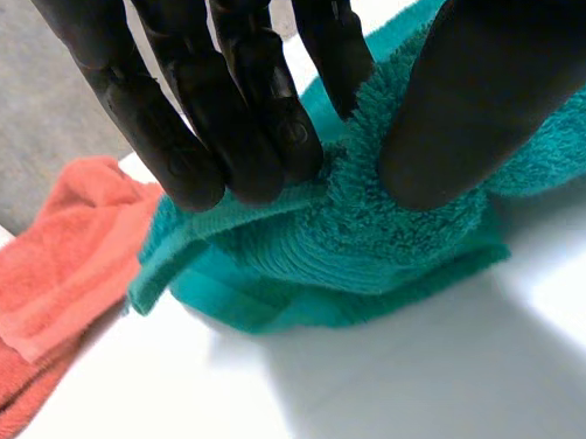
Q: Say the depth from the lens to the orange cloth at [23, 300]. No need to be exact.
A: 32 cm from the camera.
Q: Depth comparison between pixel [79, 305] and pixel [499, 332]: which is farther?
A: Pixel [79, 305] sits farther back.
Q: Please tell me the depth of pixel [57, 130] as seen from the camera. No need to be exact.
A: It's 61 cm away.
